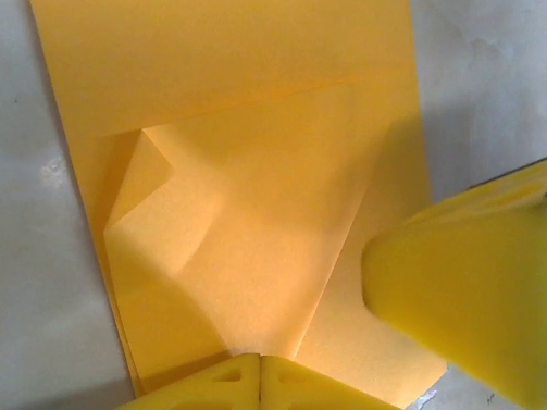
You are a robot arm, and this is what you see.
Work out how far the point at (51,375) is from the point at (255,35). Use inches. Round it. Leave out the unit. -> 3
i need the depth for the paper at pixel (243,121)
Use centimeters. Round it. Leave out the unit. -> 9
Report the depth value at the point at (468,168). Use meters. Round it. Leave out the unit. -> 0.15
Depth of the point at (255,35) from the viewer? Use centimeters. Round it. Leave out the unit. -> 9
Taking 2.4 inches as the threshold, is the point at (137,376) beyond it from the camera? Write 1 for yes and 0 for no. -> 1
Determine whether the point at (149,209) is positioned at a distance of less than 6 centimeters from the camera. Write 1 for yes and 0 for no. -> 0
